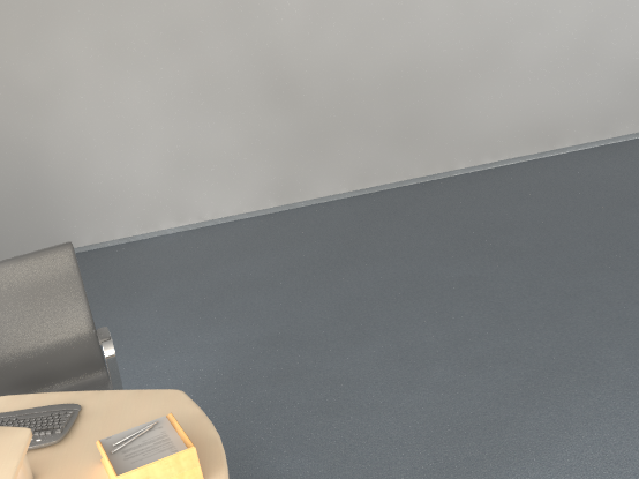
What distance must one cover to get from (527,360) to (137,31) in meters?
3.56

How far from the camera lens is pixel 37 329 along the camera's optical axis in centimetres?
394

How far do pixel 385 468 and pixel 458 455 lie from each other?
281 millimetres

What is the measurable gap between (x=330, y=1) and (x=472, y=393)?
325 centimetres

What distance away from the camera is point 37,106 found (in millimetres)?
6868

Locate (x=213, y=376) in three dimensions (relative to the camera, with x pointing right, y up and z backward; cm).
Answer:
(-52, -67, -503)

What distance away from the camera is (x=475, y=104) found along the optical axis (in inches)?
279

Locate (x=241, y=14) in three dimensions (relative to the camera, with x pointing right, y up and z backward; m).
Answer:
(-0.52, 1.50, -6.75)

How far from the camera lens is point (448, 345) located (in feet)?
16.1

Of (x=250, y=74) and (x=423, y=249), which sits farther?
(x=250, y=74)

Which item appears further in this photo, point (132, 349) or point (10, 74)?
point (10, 74)

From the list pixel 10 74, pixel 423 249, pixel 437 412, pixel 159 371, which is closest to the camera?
pixel 437 412

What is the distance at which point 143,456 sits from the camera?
2857mm

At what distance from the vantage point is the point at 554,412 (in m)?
4.21

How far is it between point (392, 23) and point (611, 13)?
4.75ft

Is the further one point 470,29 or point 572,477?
point 470,29

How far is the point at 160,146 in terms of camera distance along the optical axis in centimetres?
702

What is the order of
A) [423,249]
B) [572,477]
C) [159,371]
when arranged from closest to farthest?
[572,477]
[159,371]
[423,249]

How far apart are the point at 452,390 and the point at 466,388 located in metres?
0.06

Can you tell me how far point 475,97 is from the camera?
7058 millimetres

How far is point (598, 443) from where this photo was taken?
13.0 feet

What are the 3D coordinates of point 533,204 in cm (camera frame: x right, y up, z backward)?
(130, 22, -639)

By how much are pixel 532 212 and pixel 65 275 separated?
324 centimetres
